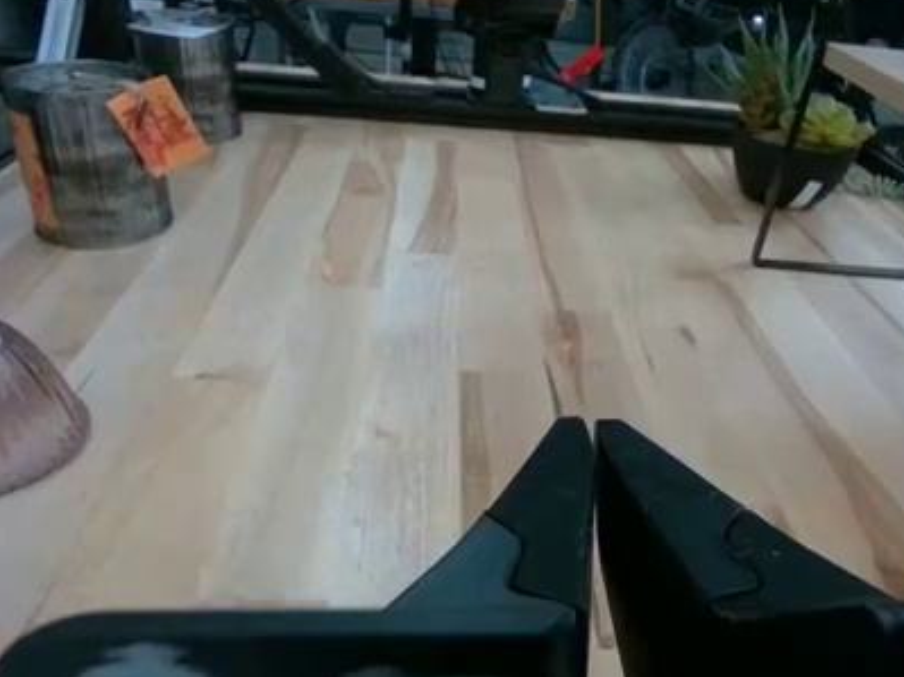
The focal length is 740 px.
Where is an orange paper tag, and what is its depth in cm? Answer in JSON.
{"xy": [148, 109], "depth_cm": 41.0}
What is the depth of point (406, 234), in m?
0.490
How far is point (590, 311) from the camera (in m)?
0.429
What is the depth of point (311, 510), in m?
0.276
